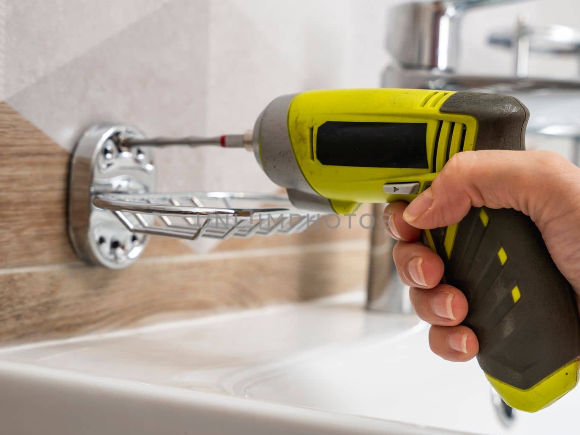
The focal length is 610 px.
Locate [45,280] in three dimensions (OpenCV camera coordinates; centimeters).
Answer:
(-19, 5, 47)

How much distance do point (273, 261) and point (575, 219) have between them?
40cm

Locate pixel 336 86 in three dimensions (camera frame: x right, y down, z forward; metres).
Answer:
(0.06, -0.17, 0.80)

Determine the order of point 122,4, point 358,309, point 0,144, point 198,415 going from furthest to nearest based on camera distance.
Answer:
point 358,309 → point 122,4 → point 0,144 → point 198,415

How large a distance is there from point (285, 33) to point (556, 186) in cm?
44

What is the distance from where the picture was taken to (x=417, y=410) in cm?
53

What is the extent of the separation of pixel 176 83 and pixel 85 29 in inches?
4.2

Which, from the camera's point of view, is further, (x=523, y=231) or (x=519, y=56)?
(x=519, y=56)

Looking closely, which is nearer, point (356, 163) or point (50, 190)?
point (356, 163)

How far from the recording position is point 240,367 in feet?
1.49

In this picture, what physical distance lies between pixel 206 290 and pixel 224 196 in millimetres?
137

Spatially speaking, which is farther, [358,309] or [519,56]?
[519,56]

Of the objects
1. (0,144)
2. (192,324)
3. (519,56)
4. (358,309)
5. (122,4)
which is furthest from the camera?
(519,56)

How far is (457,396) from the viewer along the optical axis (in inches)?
22.8

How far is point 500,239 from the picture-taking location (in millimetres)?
370

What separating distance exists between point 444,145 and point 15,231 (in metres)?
0.31

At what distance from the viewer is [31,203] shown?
459mm

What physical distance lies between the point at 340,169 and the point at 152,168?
21 centimetres

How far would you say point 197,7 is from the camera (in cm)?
59

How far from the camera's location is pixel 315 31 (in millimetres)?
758

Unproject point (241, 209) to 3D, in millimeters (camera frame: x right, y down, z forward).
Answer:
(-32, -5, 408)

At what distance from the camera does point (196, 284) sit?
615 mm

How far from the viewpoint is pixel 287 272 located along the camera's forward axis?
0.74 metres
